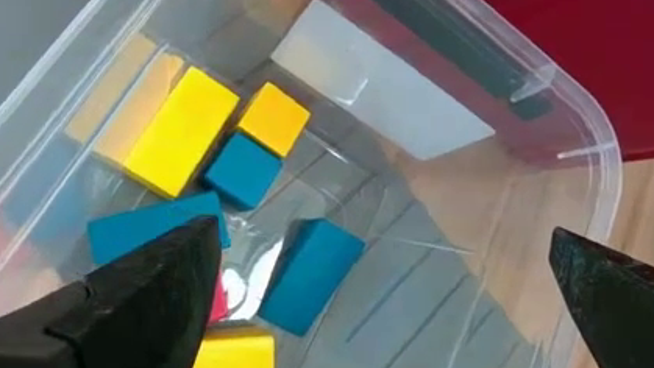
(1) I want to know how far the spot at pixel (188, 348) is from the camera. Measure in centimeters. Reply in plain English.
Solution: Maybe 9.4 cm.
(2) Can you estimate how far the spot at pixel (233, 351) is from the spot at pixel (178, 136)? Measure in centimeters. Reply in plain English.
Solution: Roughly 11.2 cm in a straight line.
(3) What's the distance to the spot at pixel (233, 351) from the camera position? Measure in centimeters. Reply in plain English.
Solution: Roughly 25.8 cm.
(4) I want the one farther from the camera, the spot at pixel (629, 145) or the spot at pixel (178, 136). Reply in plain English.
Solution: The spot at pixel (629, 145), by depth.
